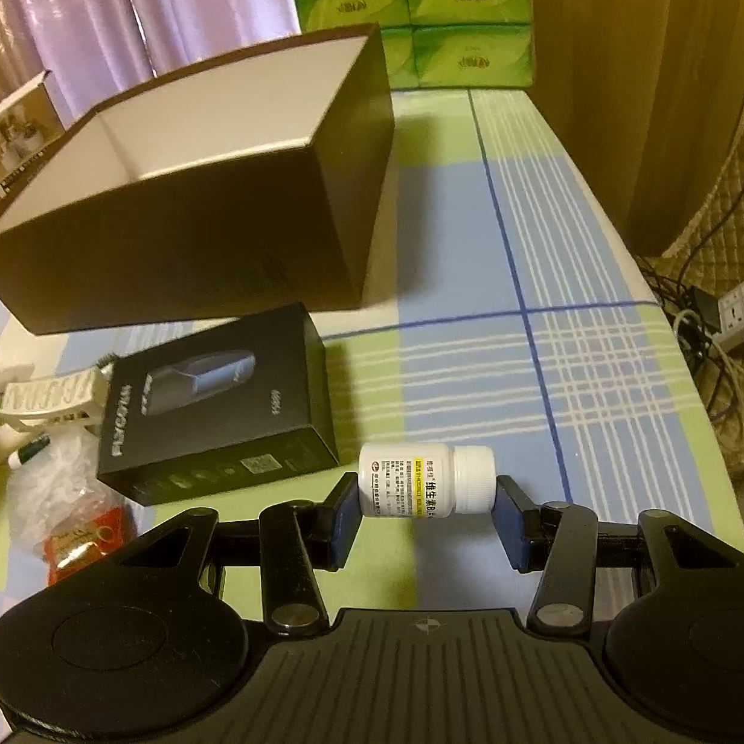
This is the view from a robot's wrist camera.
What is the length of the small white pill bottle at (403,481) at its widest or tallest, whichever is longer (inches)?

approximately 1.6 inches

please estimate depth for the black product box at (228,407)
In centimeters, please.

approximately 19.7 centimeters

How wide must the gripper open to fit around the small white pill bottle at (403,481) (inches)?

approximately 0.9 inches

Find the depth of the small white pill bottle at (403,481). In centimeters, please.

approximately 13.3 centimeters

